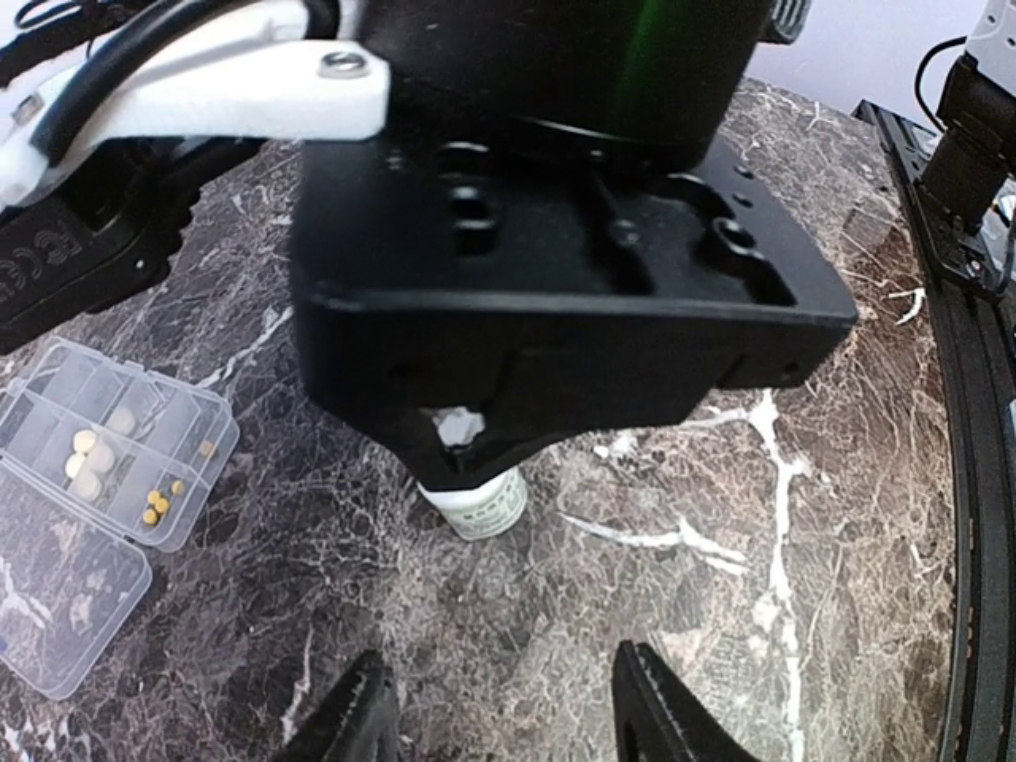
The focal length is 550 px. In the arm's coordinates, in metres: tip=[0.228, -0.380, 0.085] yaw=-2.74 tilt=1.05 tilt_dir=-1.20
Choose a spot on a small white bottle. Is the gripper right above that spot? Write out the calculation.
Small white bottle: at (484, 511)
Spot straight below the gripper: (495, 696)
Offset right in the picture ≈ -0.003 m
Offset up in the picture ≈ 0.058 m
Picture right, in the arm's axes = (cos(yaw), sin(yaw)) = (cos(-2.74), sin(-2.74)) = (-0.920, -0.391)
Picture up, in the arm's axes = (-sin(yaw), cos(yaw)) = (0.391, -0.920)
Move = offset right * picture right + offset up * picture up = -0.003 * (-0.920, -0.391) + 0.058 * (0.391, -0.920) = (0.025, -0.052) m
Goal = tip + move = (0.228, -0.380) + (0.025, -0.052) = (0.253, -0.432) m
Distance to move = sqrt(0.025^2 + (-0.052)^2) = 0.058 m
Lined up (within 0.02 m)? 0.058 >= 0.02, so no
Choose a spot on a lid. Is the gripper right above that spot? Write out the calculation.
Lid: at (72, 578)
Spot straight below the gripper: (495, 696)
Offset right in the picture ≈ -0.169 m
Offset up in the picture ≈ 0.023 m
Picture right, in the arm's axes = (cos(yaw), sin(yaw)) = (cos(-2.74), sin(-2.74)) = (-0.920, -0.391)
Picture up, in the arm's axes = (-sin(yaw), cos(yaw)) = (0.391, -0.920)
Move = offset right * picture right + offset up * picture up = -0.169 * (-0.920, -0.391) + 0.023 * (0.391, -0.920) = (0.164, 0.045) m
Goal = tip + move = (0.228, -0.380) + (0.164, 0.045) = (0.392, -0.335) m
Distance to move = sqrt(0.164^2 + 0.045^2) = 0.170 m
Lined up (within 0.02 m)? 0.170 >= 0.02, so no
